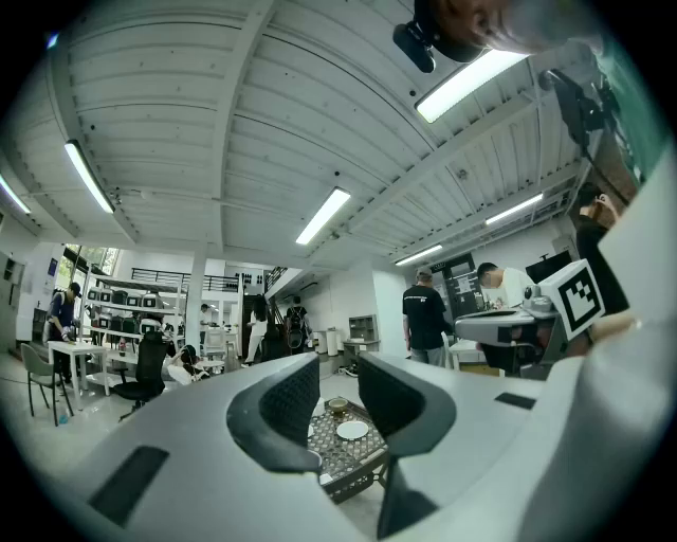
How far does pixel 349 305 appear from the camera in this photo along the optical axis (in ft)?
14.631

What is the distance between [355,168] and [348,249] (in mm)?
2151

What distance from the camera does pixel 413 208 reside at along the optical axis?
2507 mm

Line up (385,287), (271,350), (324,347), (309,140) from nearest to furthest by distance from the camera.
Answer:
(309,140)
(271,350)
(385,287)
(324,347)

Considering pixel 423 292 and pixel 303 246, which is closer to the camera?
pixel 423 292

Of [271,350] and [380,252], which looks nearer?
[271,350]

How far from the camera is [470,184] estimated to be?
6.139ft

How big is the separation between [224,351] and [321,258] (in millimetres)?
2998

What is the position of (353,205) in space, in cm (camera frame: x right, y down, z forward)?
(26.5, -106.3, 238.4)

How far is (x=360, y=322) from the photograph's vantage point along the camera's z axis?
13.010 feet

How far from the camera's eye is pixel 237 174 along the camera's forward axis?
1.548 metres

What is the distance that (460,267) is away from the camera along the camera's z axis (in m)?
4.336

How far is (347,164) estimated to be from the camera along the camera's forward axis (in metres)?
1.655

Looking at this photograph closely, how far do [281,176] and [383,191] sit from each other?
4.557 ft

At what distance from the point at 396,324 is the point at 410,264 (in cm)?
223.5

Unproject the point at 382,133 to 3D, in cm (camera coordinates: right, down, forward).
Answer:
(46.3, -142.6, 129.0)

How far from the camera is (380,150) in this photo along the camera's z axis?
4.882ft

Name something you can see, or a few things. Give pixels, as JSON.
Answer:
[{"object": "table", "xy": [336, 466]}]
